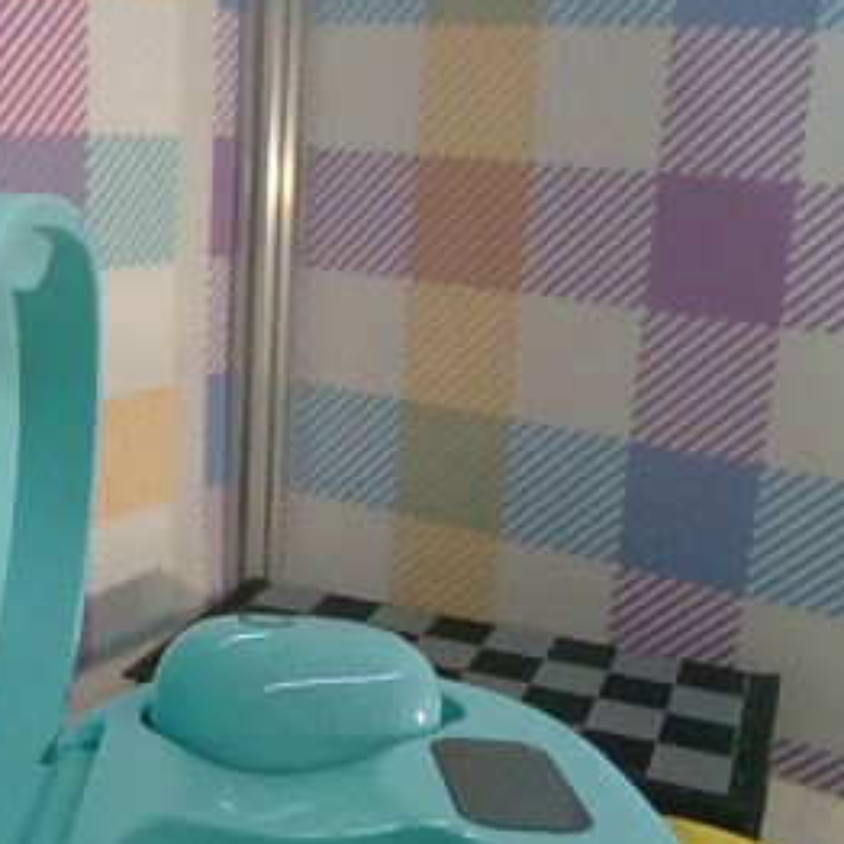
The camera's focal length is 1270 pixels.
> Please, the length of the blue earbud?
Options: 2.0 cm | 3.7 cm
2.0 cm
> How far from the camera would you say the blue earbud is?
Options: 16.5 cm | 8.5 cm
8.5 cm
